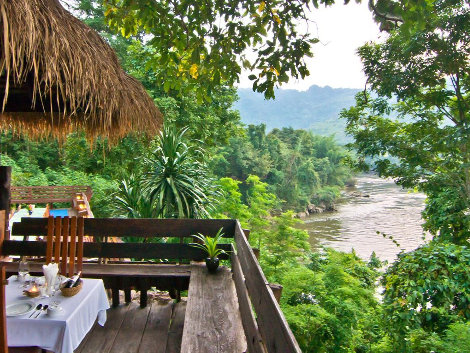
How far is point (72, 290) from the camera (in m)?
2.382
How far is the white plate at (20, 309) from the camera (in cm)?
217.6
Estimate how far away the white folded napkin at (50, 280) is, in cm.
242.6
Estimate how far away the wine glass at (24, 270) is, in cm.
265.4
